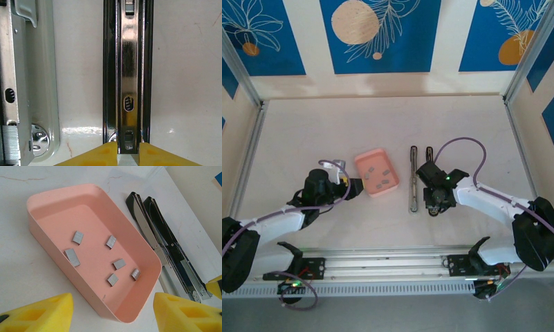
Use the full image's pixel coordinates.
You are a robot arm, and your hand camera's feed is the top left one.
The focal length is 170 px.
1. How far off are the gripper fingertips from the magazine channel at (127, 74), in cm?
Approximately 4.3 centimetres.
